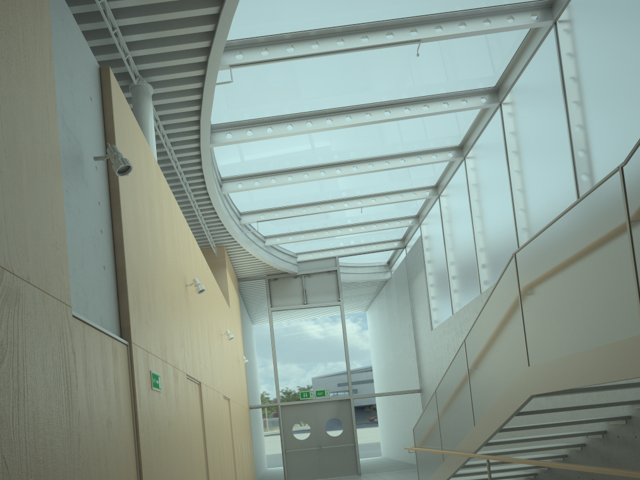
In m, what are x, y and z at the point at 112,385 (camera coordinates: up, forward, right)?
(-0.89, 3.30, -1.32)

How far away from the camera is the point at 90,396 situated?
2.89m

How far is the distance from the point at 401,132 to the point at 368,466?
27.5ft

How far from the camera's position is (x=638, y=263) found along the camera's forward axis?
3197 millimetres

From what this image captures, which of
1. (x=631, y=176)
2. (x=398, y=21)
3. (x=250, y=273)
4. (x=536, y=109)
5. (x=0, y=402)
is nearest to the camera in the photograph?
(x=0, y=402)

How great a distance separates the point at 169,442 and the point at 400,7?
5.53 metres

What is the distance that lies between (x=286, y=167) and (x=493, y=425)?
6.48 meters

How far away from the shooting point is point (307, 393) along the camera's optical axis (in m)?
14.0

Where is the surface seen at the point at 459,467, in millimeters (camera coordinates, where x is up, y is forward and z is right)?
(-2786, 6300, 1774)

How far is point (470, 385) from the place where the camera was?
19.5 feet

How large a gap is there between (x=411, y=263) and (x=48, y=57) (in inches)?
488

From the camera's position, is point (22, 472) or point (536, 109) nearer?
point (22, 472)

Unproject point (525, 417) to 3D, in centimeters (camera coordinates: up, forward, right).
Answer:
(-265, 793, 319)

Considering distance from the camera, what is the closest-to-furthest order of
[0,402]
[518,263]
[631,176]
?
[0,402] → [631,176] → [518,263]

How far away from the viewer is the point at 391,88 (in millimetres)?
8660

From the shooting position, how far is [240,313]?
14.6 meters

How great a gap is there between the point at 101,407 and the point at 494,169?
25.7ft

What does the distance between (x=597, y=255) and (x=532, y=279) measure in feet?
3.02

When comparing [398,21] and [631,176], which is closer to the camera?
[631,176]

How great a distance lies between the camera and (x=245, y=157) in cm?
977

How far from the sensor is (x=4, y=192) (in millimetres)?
2353

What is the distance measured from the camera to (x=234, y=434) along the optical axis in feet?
30.9

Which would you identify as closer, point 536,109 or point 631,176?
point 631,176
